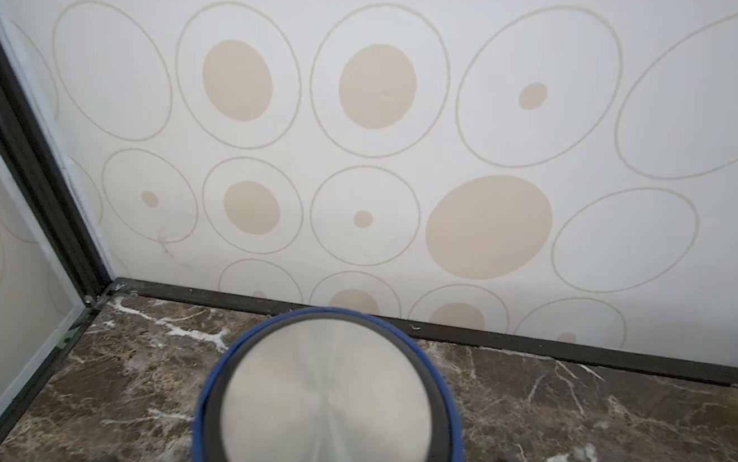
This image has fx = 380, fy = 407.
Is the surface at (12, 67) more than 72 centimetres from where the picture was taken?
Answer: no
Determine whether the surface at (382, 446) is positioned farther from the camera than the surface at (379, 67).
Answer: no
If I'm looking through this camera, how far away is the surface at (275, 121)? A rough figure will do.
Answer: 32 centimetres
